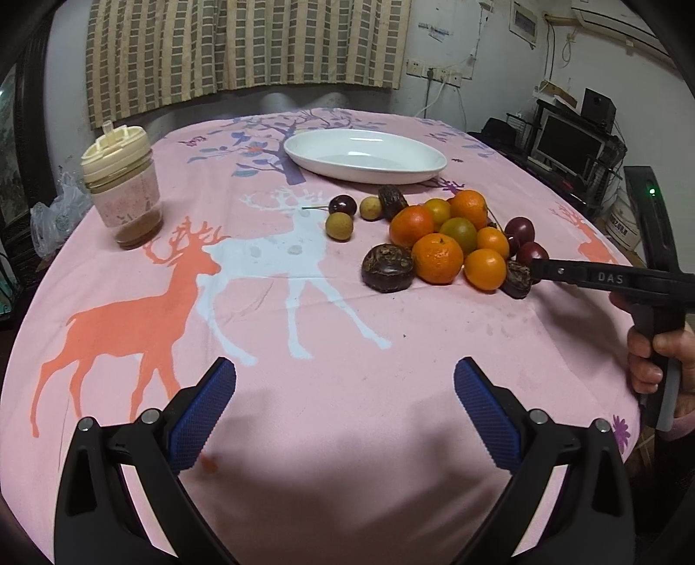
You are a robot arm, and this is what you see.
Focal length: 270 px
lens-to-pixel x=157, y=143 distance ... 47.2 cm
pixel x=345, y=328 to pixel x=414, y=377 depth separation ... 2.3 cm
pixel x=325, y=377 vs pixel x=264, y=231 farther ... pixel x=264, y=231
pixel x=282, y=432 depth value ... 12.5 cm
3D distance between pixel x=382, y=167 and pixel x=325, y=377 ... 34.9 cm
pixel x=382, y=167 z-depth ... 39.2 cm
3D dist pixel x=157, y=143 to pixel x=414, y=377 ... 72.4 cm
